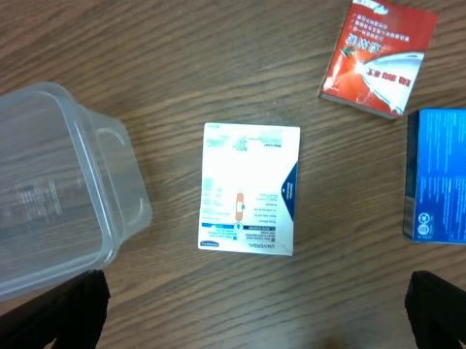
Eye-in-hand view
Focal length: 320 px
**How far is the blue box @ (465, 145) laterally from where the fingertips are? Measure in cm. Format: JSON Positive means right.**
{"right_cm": 17.3}

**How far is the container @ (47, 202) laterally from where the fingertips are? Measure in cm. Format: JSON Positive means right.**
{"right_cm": -21.1}

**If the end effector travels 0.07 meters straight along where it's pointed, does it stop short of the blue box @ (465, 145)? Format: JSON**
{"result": true}

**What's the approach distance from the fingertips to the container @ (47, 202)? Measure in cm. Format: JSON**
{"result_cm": 20.5}

